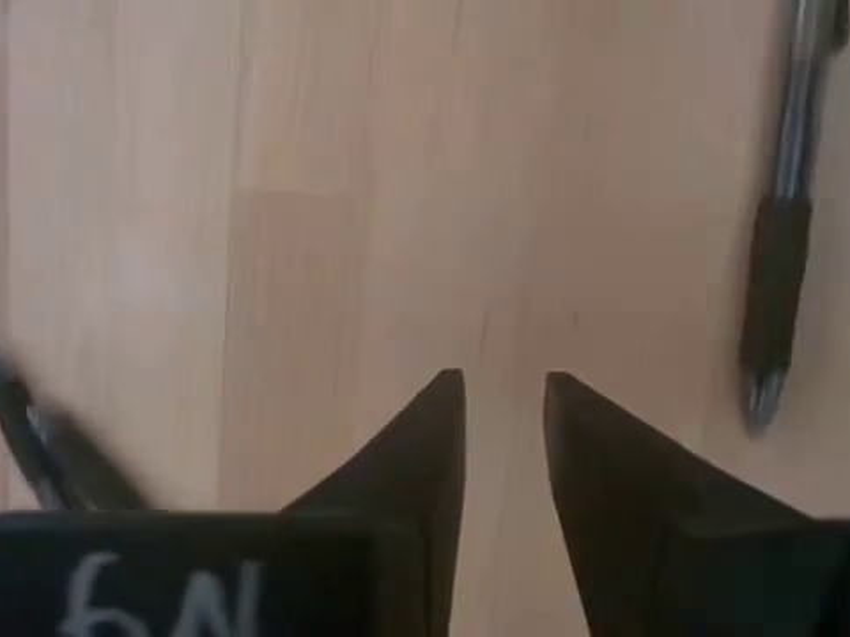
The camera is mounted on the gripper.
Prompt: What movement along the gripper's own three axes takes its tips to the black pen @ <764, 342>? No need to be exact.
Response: Right by 63 mm, then up by 3 mm, then forward by 28 mm

